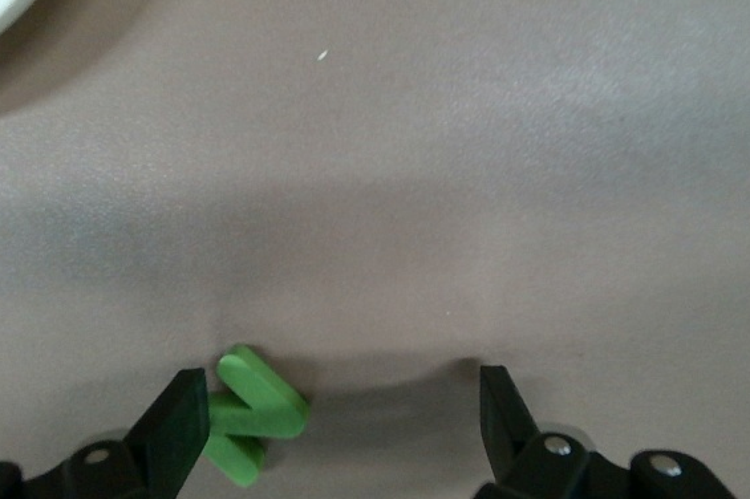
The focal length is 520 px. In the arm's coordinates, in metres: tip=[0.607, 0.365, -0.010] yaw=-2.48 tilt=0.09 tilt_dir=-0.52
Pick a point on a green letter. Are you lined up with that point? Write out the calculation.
Green letter: pixel (251, 414)
Where the gripper would land: (343, 380)
Offset right in the image ~ -0.026 m
Offset up in the image ~ -0.005 m
Image right, in the arm's axes = (cos(yaw), sin(yaw)) = (cos(-2.48), sin(-2.48)) = (-0.789, -0.614)
Image up, in the arm's axes = (-sin(yaw), cos(yaw)) = (0.614, -0.789)
Move = offset right * image right + offset up * image up = -0.026 * (-0.789, -0.614) + (-0.005) * (0.614, -0.789) = (0.017, 0.020) m
New position = tip + move = (0.607, 0.365) + (0.017, 0.020) = (0.624, 0.385) m
Distance to move = sqrt(0.017**2 + 0.020**2) = 0.026 m
Lined up (within 0.02 m)? 0.026 >= 0.02, so no
